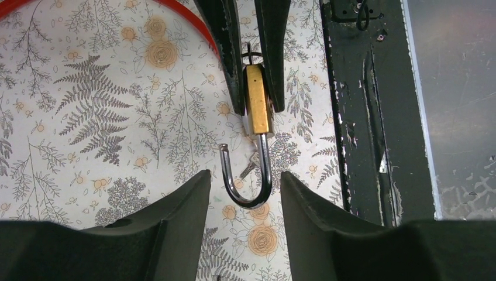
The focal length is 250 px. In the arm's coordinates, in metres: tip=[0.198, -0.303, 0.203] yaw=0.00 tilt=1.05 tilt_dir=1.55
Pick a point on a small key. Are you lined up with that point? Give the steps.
Small key: at (243, 175)
Going straight down, the gripper lands at: (242, 182)
Offset right in the image ≈ 0.001 m
Offset up in the image ≈ 0.010 m
Image right, in the arm's axes = (cos(yaw), sin(yaw)) = (cos(0.00), sin(0.00)) = (1.000, 0.000)
Image up, in the arm's axes = (-sin(yaw), cos(yaw)) = (0.000, 1.000)
Move = offset right × image right + offset up × image up = 0.001 × (1.000, 0.000) + 0.010 × (0.000, 1.000) = (0.001, 0.010) m
New position = tip + move = (0.198, -0.303) + (0.001, 0.010) = (0.199, -0.293) m
Length of the move = √(0.001² + 0.010²) = 0.010 m
Lined up (within 0.02 m)? 0.010 < 0.02, so yes
